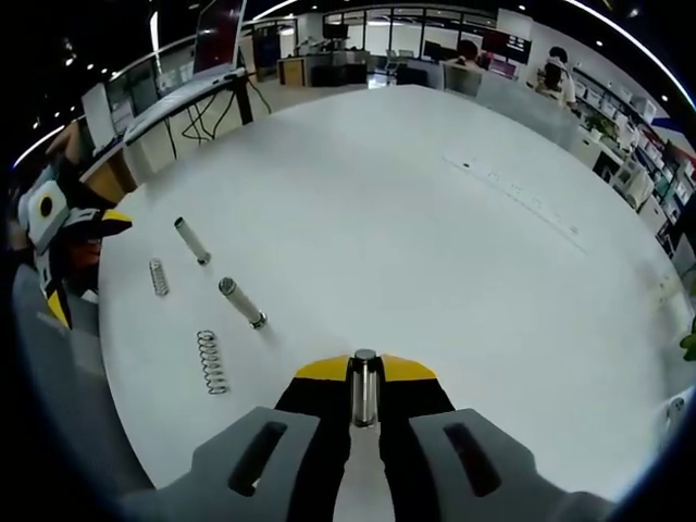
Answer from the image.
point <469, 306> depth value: 183 millimetres
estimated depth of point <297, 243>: 225 millimetres
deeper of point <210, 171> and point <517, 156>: point <517, 156>
